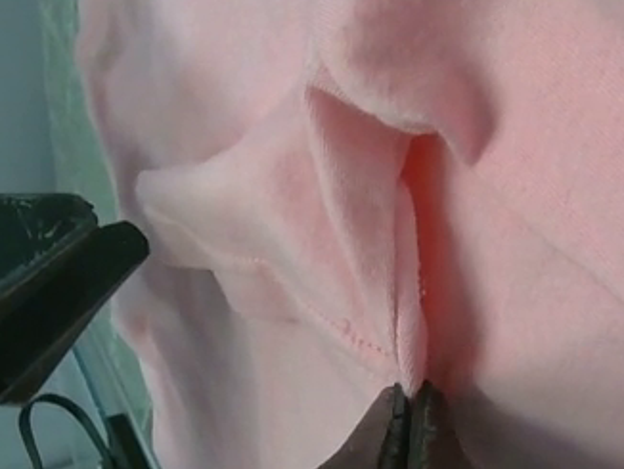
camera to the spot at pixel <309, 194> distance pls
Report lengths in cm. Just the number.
15.0
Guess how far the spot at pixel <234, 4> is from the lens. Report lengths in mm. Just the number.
202
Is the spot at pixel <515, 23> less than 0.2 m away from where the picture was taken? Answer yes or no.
yes
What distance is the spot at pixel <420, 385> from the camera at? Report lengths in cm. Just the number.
13.9
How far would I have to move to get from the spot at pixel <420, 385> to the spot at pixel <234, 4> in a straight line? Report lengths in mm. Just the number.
113
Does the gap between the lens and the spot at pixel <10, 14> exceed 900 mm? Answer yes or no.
no
